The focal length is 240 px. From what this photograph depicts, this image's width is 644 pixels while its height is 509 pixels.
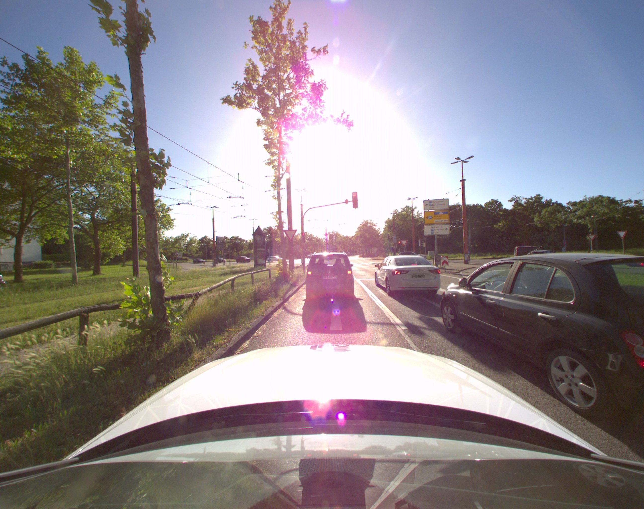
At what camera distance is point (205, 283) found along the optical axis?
13478mm

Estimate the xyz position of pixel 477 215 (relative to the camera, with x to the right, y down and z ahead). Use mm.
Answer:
(38015, -9214, 60624)

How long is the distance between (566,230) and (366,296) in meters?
72.9

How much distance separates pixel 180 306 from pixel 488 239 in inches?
2938

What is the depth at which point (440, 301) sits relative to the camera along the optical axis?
508 cm

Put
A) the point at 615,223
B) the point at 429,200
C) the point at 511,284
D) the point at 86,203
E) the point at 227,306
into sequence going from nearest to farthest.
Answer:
the point at 511,284, the point at 227,306, the point at 429,200, the point at 86,203, the point at 615,223

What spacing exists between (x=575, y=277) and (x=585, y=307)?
31cm

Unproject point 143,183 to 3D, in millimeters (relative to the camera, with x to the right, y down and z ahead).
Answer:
(-2720, -1022, 3589)

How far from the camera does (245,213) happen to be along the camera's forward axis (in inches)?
873

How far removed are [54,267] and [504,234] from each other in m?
92.7

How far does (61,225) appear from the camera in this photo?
27.6 meters

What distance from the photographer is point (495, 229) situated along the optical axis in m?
61.0

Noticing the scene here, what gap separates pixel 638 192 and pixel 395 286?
148 ft

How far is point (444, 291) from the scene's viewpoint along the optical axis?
4.95 meters

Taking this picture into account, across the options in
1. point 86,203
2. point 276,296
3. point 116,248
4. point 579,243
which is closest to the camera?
point 276,296

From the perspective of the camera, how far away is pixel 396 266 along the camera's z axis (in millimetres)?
8551

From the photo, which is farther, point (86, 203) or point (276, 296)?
point (86, 203)

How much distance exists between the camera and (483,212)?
195 feet

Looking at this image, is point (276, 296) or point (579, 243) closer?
point (276, 296)

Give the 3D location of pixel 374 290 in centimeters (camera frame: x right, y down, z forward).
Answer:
(197, 153, 986)

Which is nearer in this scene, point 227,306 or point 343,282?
point 227,306

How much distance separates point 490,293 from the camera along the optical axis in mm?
3585

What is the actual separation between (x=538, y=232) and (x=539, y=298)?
75294 mm
